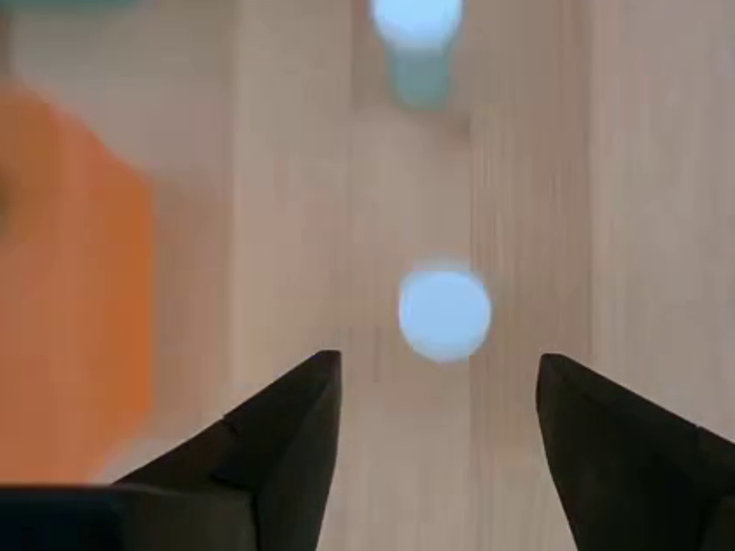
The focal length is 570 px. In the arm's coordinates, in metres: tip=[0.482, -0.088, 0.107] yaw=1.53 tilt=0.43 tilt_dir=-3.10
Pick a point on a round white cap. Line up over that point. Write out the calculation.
Round white cap: at (452, 333)
Where the gripper would land: (429, 354)
Gap right in the picture ~ 0.006 m
Gap up in the picture ~ 0.009 m
Picture right, in the arm's axes = (cos(yaw), sin(yaw)) = (cos(1.53), sin(1.53)) = (0.041, 0.999)
Picture up, in the arm's axes = (-sin(yaw), cos(yaw)) = (-0.999, 0.041)
Move = gap right * picture right + gap up * picture up = 0.006 * (0.041, 0.999) + 0.009 * (-0.999, 0.041) = (-0.009, 0.006) m
Goal = tip + move = (0.482, -0.088) + (-0.009, 0.006) = (0.473, -0.082) m
Distance to move = sqrt((-0.009)**2 + 0.006**2) = 0.011 m
Already lined up (within 0.02 m)? 0.011 < 0.02, so yes
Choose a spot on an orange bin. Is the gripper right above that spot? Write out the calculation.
Orange bin: at (9, 313)
Where the gripper would land: (429, 354)
Gap right in the picture ~ -0.167 m
Gap up in the picture ~ 0.016 m
Picture right, in the arm's axes = (cos(yaw), sin(yaw)) = (cos(1.53), sin(1.53)) = (0.041, 0.999)
Picture up, in the arm's axes = (-sin(yaw), cos(yaw)) = (-0.999, 0.041)
Move = gap right * picture right + gap up * picture up = -0.167 * (0.041, 0.999) + 0.016 * (-0.999, 0.041) = (-0.023, -0.166) m
Goal = tip + move = (0.482, -0.088) + (-0.023, -0.166) = (0.459, -0.254) m
Distance to move = sqrt((-0.023)**2 + (-0.166)**2) = 0.168 m
Lined up (within 0.02 m)? 0.168 >= 0.02, so no
